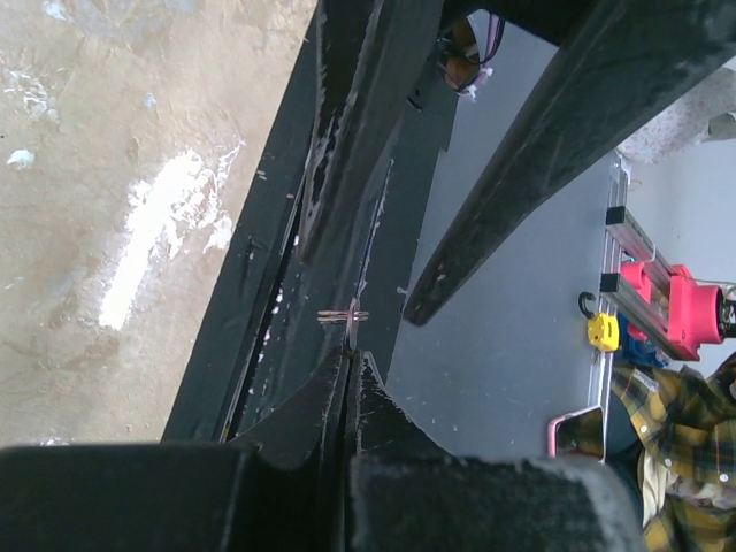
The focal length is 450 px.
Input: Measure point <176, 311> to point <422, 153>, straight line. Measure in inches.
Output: Around 9.8 inches
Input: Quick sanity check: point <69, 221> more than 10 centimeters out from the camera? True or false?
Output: True
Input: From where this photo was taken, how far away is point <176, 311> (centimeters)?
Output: Around 25.2 centimeters
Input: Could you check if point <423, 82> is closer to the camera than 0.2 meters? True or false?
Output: False
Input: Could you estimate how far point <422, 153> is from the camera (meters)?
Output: Around 0.397 meters
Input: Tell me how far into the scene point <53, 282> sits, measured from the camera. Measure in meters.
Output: Around 0.212 meters
